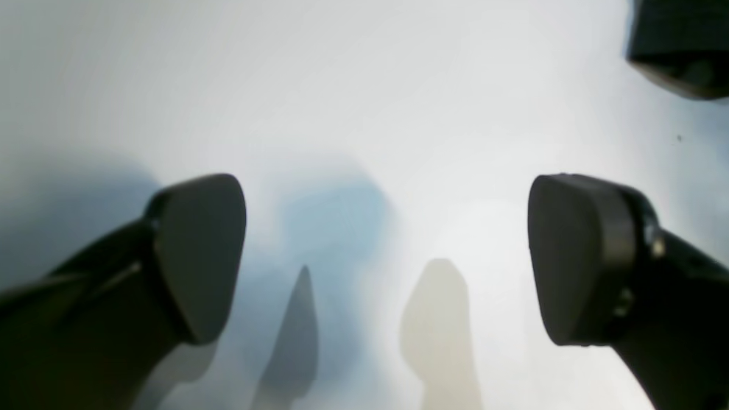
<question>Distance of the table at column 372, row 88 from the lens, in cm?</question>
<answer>19 cm</answer>
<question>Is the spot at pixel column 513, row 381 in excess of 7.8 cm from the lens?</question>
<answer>yes</answer>
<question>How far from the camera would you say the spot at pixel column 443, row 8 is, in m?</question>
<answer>0.20 m</answer>
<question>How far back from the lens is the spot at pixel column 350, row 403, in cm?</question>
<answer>15 cm</answer>
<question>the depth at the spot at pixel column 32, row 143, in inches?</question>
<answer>7 in</answer>
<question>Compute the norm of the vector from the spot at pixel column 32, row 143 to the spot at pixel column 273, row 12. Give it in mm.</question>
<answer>121 mm</answer>
